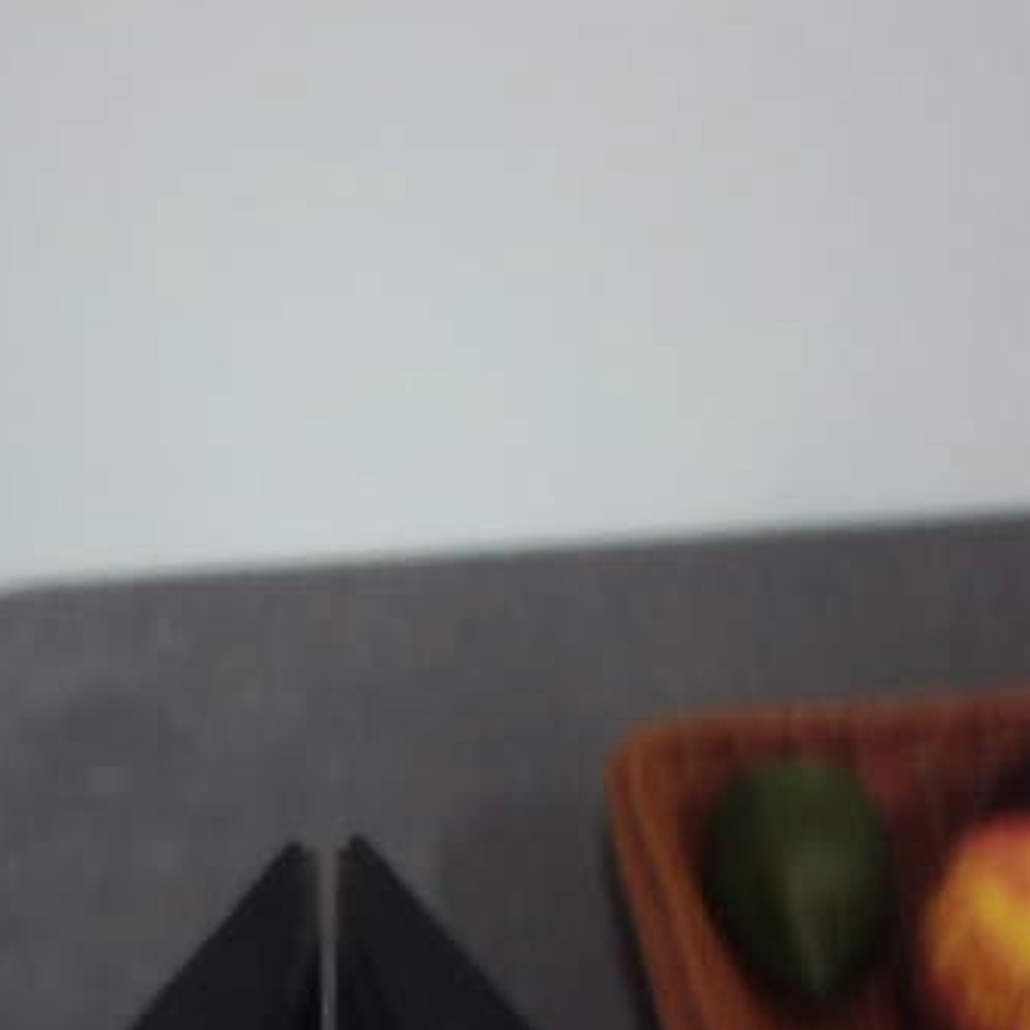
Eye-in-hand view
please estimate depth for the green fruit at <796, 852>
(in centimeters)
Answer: Somewhere near 41.5 centimeters.
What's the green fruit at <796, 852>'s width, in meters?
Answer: Somewhere near 0.053 meters.
